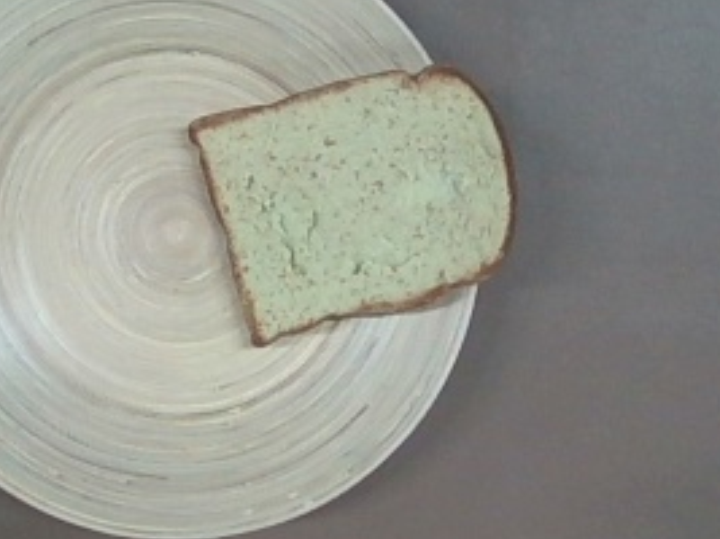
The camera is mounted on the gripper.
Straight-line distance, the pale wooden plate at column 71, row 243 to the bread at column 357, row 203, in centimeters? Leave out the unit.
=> 14.9
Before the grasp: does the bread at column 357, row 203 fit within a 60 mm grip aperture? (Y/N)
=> N
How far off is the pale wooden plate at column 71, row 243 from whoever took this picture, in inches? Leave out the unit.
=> 21.0
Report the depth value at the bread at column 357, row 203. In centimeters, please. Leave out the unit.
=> 49.6
